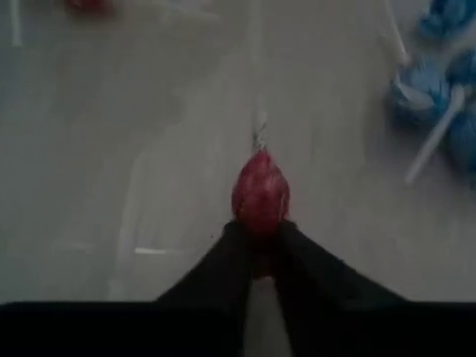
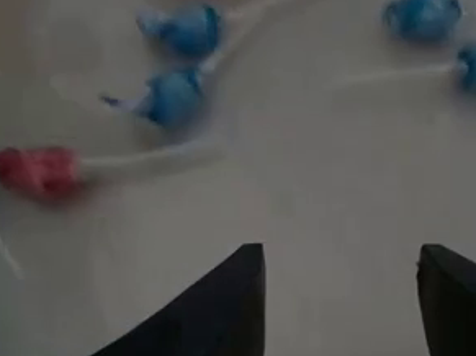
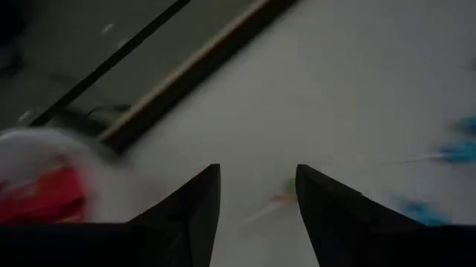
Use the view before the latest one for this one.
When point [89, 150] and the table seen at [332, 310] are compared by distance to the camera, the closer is the table seen at [332, 310].
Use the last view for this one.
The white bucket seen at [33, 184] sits 192 millimetres from the camera.
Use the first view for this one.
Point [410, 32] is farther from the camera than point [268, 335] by 50 millimetres.
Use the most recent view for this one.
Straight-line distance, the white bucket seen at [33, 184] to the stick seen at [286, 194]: 224 millimetres.
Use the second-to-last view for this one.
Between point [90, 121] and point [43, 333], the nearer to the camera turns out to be point [43, 333].
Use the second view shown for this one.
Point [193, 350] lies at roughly 64 millimetres from the camera.
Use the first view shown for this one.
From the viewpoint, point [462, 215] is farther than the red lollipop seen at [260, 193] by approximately 25 millimetres.
